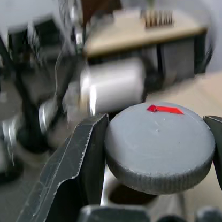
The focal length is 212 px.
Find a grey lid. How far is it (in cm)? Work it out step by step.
Pixel: (159, 144)
Endpoints: (105, 150), (214, 147)
Span in the image = sqrt((214 - 105)^2 + (150 - 147)^2) = 109 px
Real span: about 4.4 cm
Distance = focal length * real span / span in the image = 212 * 4.4 / 109 = 8.6 cm
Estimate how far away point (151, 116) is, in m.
0.101
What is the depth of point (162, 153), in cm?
8.1
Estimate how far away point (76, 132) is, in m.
0.076
